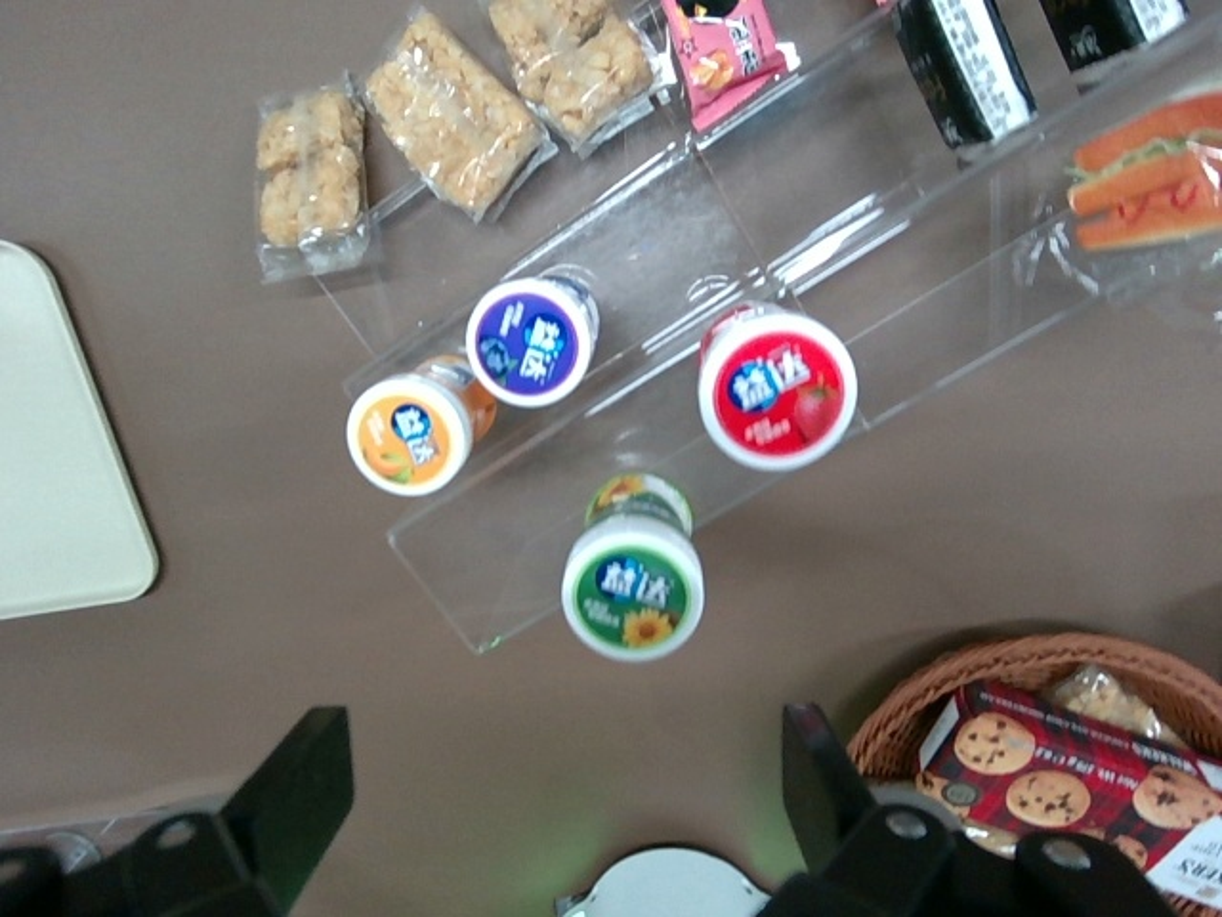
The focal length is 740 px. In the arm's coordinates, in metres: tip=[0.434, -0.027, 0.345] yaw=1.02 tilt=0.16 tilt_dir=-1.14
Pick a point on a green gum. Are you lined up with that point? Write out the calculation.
Green gum: at (634, 581)
Spot straight below the gripper: (652, 402)
Gap right in the image ≈ 0.004 m
Gap up in the image ≈ -0.025 m
Image right, in the arm's axes = (cos(yaw), sin(yaw)) = (cos(1.02), sin(1.02)) = (0.523, 0.852)
Image up, in the arm's axes = (-sin(yaw), cos(yaw)) = (-0.852, 0.523)
Move = gap right × image right + gap up × image up = 0.004 × (0.523, 0.852) + (-0.025) × (-0.852, 0.523) = (0.023, -0.010) m
Target = tip + move = (0.434, -0.027) + (0.023, -0.010) = (0.457, -0.037) m
Length of the move = √(0.023² + (-0.010)²) = 0.025 m
Lined up (within 0.02 m)? 0.025 ≥ 0.02, so no
